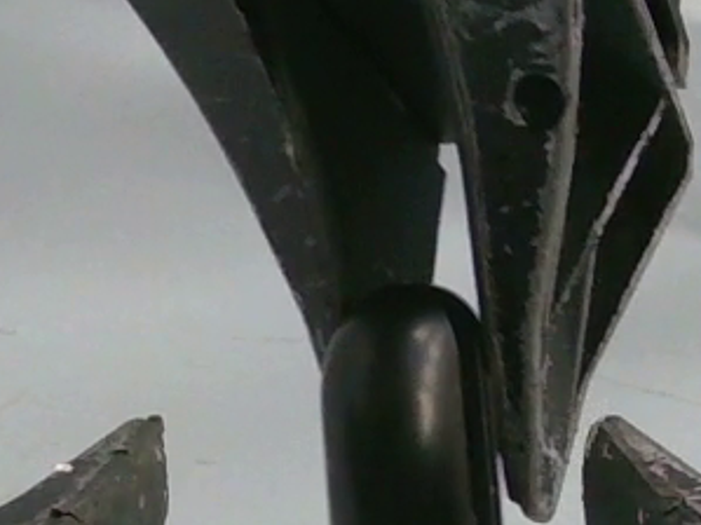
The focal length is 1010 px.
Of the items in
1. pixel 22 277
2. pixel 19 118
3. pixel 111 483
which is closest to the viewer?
pixel 111 483

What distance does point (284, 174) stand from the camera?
0.576 ft

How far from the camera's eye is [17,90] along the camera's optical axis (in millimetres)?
596

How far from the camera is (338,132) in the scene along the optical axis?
0.587 ft

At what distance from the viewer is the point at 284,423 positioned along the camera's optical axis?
1.574 ft

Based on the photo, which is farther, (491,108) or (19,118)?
(19,118)

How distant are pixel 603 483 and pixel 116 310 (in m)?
0.41

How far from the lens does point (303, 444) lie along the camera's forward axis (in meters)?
0.47

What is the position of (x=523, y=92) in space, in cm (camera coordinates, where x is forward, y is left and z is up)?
(14.9, -2.6, 2.5)

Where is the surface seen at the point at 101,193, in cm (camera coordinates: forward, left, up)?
(55.4, 13.4, 3.7)

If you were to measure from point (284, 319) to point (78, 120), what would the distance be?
17.9cm

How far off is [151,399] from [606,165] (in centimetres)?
35.0

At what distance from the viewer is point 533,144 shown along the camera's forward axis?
0.501 feet

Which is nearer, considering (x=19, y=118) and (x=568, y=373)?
(x=568, y=373)

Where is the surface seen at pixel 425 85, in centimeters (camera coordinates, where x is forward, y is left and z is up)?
(19.1, -1.4, 3.3)

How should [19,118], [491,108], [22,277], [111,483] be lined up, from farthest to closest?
[19,118] → [22,277] → [491,108] → [111,483]

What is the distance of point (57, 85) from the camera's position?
0.59 m

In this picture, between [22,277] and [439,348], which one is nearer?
[439,348]

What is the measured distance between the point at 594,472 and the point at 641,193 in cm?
7.2

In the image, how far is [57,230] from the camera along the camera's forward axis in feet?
1.78

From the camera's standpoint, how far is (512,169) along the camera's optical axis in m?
0.16

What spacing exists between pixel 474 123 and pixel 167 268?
39.1 cm

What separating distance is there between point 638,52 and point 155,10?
0.267ft
